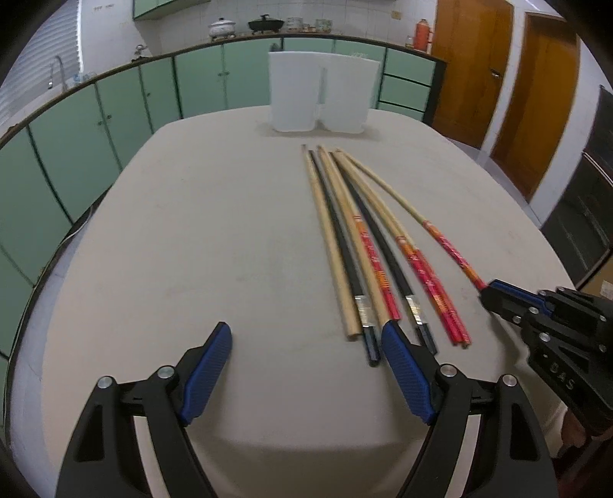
Of point 436,342 and point 256,64, the one farther from the camera is point 256,64.
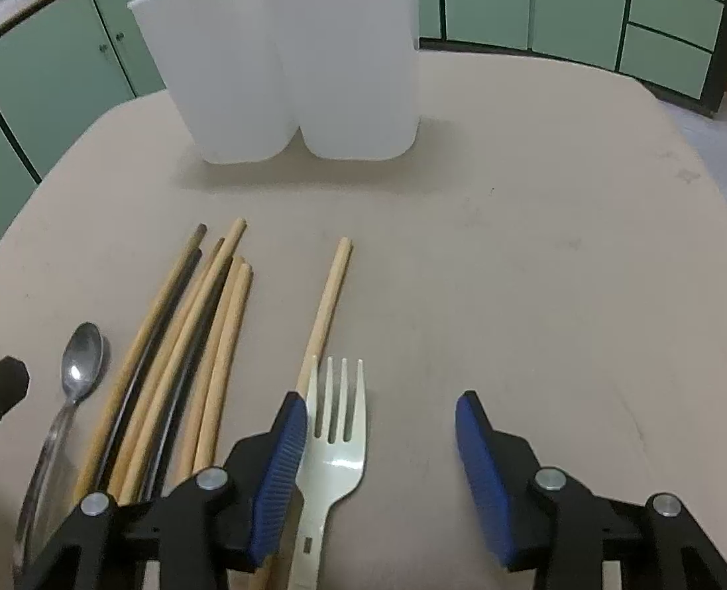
Of point 203,431 and point 690,105, the one farther from the camera is point 690,105.
